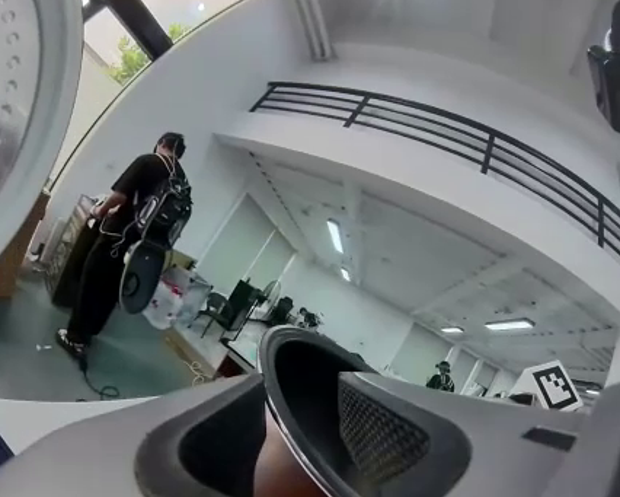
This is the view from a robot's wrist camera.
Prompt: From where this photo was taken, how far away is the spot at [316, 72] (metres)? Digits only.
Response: 2.947

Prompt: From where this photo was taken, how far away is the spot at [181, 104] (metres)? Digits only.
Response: 2.110

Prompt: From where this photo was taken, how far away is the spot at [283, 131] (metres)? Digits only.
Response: 2.324

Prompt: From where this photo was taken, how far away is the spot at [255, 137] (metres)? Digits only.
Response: 2.403

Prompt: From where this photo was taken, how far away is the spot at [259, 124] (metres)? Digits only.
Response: 2.470

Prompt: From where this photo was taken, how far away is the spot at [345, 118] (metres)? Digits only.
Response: 2.379

